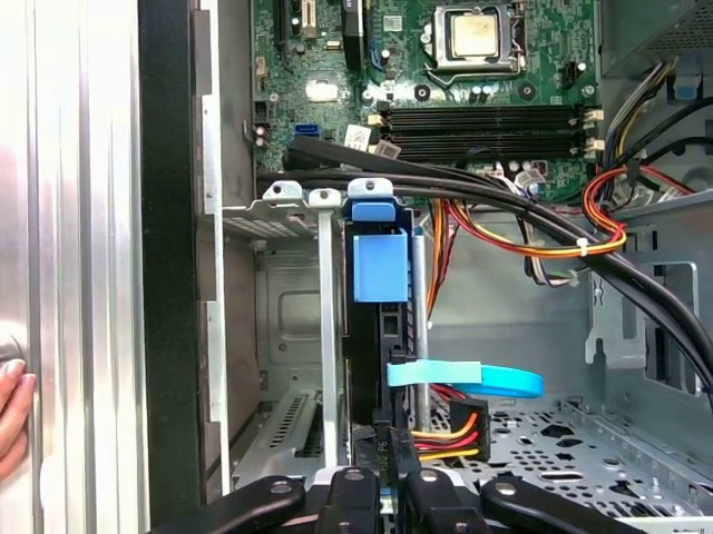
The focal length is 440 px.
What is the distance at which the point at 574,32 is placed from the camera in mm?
314

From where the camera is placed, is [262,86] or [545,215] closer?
[545,215]

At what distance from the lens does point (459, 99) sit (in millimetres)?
313

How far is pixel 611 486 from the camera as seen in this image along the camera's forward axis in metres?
0.205

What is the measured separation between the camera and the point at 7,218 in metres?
0.330

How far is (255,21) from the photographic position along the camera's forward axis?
31.5 centimetres

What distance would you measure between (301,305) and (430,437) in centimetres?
17.9

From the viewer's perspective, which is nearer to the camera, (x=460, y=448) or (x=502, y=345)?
(x=460, y=448)

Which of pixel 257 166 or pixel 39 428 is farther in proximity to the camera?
pixel 39 428

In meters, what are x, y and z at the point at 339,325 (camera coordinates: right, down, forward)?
(-0.007, 0.021, 0.179)

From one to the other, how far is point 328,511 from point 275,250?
0.815 ft

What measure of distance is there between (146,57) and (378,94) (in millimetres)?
189

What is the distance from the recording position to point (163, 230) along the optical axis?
15.5 cm

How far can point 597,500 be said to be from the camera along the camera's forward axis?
0.192m

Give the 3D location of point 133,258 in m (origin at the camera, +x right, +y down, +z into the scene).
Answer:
(-0.168, -0.011, 0.329)

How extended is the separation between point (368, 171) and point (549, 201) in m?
0.144

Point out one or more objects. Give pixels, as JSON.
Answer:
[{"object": "blue data cable", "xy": [469, 377]}]

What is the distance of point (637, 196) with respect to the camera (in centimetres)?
30.1
